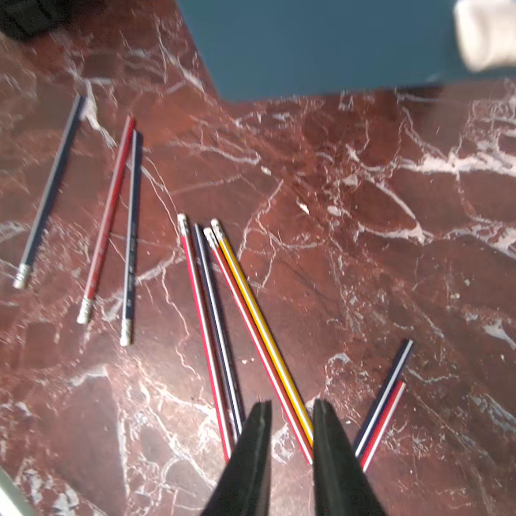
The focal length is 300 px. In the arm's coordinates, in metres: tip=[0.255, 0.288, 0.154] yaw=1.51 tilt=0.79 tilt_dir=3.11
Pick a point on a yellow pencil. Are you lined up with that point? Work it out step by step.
Yellow pencil: at (264, 334)
Going straight down, the gripper lands at: (297, 381)
Error right in the picture ≈ -0.026 m
Error up in the picture ≈ 0.032 m
Picture right, in the arm's axes = (cos(yaw), sin(yaw)) = (cos(1.51), sin(1.51)) = (0.061, 0.998)
Picture up, in the arm's axes = (-sin(yaw), cos(yaw)) = (-0.998, 0.061)
Move = error right * picture right + error up * picture up = -0.026 * (0.061, 0.998) + 0.032 * (-0.998, 0.061) = (-0.034, -0.024) m
Target = tip + move = (0.255, 0.288) + (-0.034, -0.024) = (0.221, 0.264) m
Distance to move = sqrt((-0.034)^2 + (-0.024)^2) = 0.042 m
Lined up (within 0.02 m)? 0.042 >= 0.02, so no
